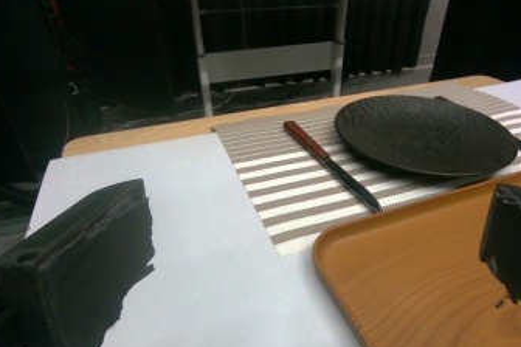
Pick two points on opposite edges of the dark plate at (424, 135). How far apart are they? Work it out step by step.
Actual span: about 20.4 cm
Opposite edges: (335, 123), (517, 149)
Span in pixels = sqrt((517 - 335)^2 + (149 - 123)^2) = 184 px
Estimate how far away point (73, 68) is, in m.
1.64
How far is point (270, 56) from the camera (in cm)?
184.6
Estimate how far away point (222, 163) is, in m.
0.39
